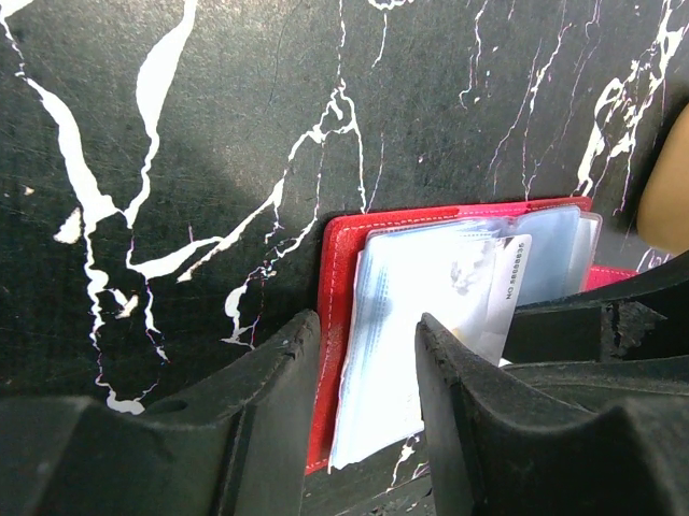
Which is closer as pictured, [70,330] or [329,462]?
[70,330]

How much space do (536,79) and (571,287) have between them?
0.104 m

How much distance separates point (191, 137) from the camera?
0.107 m

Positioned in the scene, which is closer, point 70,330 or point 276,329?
point 70,330

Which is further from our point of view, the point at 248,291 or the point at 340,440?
the point at 340,440

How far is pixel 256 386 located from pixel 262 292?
0.173ft

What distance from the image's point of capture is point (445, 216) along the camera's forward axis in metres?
0.167

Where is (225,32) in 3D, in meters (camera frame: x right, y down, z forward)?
(-0.026, -0.049, 0.102)

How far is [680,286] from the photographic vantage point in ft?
0.561

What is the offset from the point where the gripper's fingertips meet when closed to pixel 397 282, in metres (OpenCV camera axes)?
(0.011, -0.011, 0.003)

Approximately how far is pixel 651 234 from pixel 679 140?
56 millimetres

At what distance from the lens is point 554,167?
0.201 meters

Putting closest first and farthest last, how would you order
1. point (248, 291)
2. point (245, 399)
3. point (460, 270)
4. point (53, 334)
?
point (245, 399)
point (53, 334)
point (248, 291)
point (460, 270)

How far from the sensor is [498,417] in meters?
0.062

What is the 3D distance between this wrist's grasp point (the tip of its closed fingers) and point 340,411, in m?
0.038

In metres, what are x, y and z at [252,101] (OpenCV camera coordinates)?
(-0.022, -0.037, 0.111)

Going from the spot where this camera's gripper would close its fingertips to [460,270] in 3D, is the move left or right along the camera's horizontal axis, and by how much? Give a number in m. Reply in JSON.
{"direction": "right", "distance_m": 0.035}

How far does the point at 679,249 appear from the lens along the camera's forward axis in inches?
10.03

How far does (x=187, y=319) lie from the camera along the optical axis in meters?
0.125

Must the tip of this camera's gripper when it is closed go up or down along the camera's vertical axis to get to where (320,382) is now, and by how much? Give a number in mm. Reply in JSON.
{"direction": "down", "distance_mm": 23}

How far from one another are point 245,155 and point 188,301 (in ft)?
0.133

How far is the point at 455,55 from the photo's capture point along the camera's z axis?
0.142 metres

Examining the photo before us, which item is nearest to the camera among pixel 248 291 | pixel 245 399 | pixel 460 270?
pixel 245 399

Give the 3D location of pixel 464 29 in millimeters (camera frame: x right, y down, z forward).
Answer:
(37, -70, 140)

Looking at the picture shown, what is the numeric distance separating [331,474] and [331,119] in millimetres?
145

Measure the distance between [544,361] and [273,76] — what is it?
0.162 m

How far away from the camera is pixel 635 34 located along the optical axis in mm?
197
